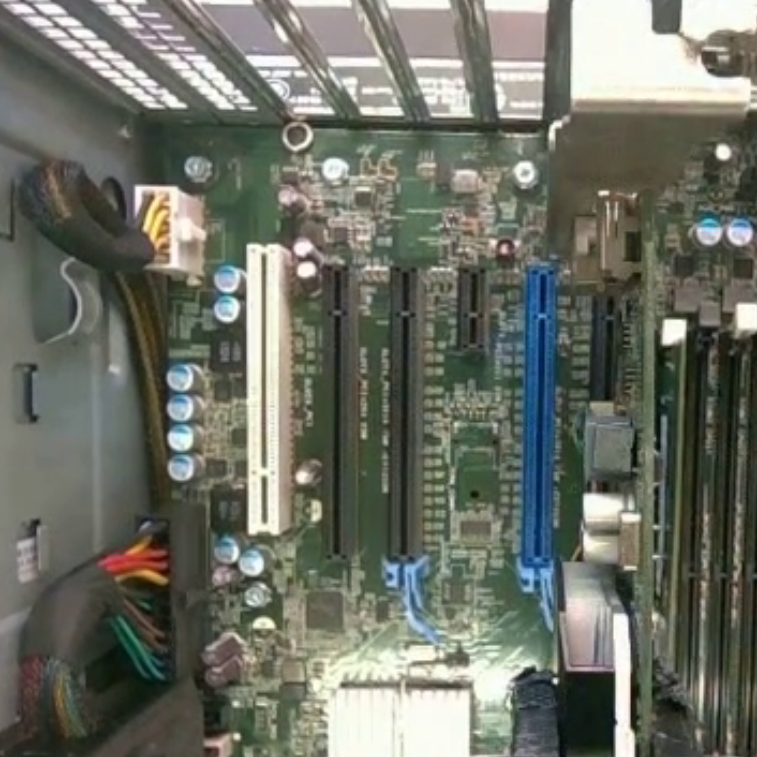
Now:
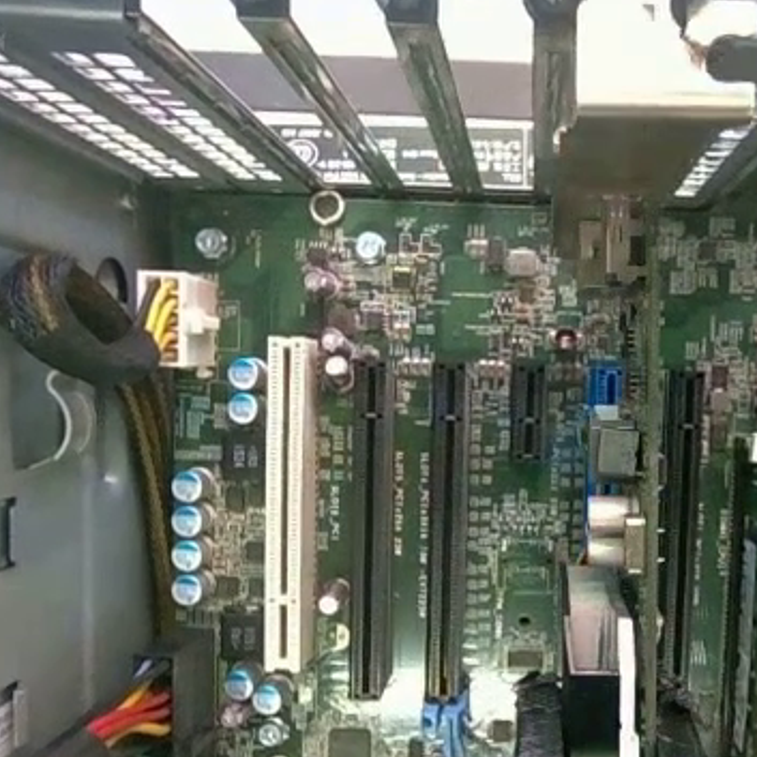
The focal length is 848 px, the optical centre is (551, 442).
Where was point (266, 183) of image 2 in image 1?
[245, 114]
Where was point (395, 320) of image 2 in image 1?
[358, 234]
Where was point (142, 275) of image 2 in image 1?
[139, 190]
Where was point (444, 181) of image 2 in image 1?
[398, 112]
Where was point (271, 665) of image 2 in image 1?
[254, 529]
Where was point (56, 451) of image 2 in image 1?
[69, 328]
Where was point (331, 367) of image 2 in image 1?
[302, 271]
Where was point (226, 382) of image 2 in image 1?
[212, 289]
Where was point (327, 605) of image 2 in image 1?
[302, 479]
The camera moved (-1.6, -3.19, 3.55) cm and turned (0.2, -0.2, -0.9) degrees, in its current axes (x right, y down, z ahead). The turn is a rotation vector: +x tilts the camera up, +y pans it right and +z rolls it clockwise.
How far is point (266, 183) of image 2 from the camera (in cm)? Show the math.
Match in image 1: (245, 114)
Lens distortion: small
Corrected for the turn = (245, 114) rotated by (-0.2, 0.2, 0.9) degrees = (254, 113)
Parallax in y = 113 − 183 = -70 px
Pixels from centre = 113 − 442 = -329 px
Depth = (focal length × move down − pixels from centre × move ahead) / parallax = (848 × (-3.19) − (-329) × 3.55) / (-70) = (-2705.12 − (-1167.95)) / (-70) = -1537.17 / (-70) = 22.0 cm
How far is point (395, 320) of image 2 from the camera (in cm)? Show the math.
Match in image 1: (358, 234)
Lens distortion: small
Corrected for the turn = (358, 234) rotated by (-0.2, 0.2, 0.9) degrees = (365, 234)
Parallax in y = 234 − 320 = -86 px
Pixels from centre = 234 − 442 = -208 px
Depth = (focal length × move down − pixels from centre × move ahead) / parallax = (848 × (-3.19) − (-208) × 3.55) / (-86) = (-2705.12 − (-738.4)) / (-86) = -1966.72 / (-86) = 22.9 cm
